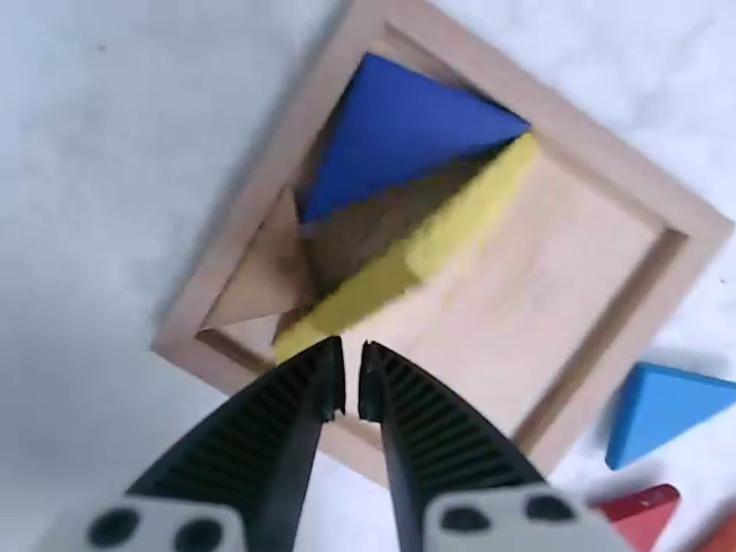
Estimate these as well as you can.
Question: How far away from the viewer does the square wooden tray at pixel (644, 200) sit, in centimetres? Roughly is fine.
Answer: 15 cm

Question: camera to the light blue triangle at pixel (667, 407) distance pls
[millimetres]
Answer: 161 mm

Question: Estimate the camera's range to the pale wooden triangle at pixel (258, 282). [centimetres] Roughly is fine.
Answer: 16 cm

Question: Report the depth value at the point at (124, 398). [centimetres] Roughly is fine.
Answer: 16 cm

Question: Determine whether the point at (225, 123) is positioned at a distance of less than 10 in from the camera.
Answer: yep

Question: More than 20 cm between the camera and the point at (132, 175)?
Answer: nope

